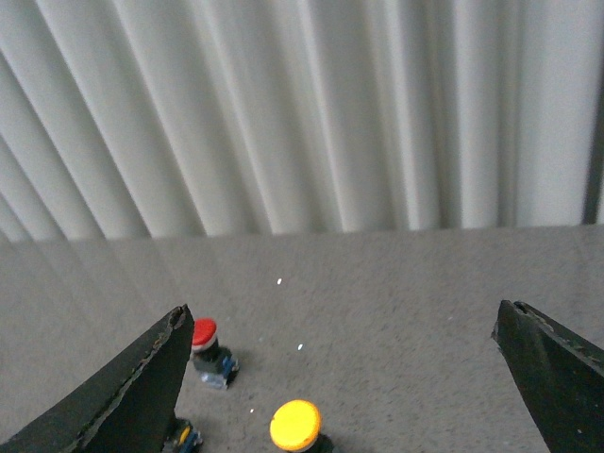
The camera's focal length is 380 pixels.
Query: After the wrist spins the camera half a turn around its viewing axis, where would the red button at x=204, y=330 be relative to the round yellow cap at x=296, y=420: left or right?
Result: right
Query: Fill the blank with right or left so the sentence is correct for the camera view: 'The gripper is not to the ___ of the red button at x=204, y=330.'
Result: left
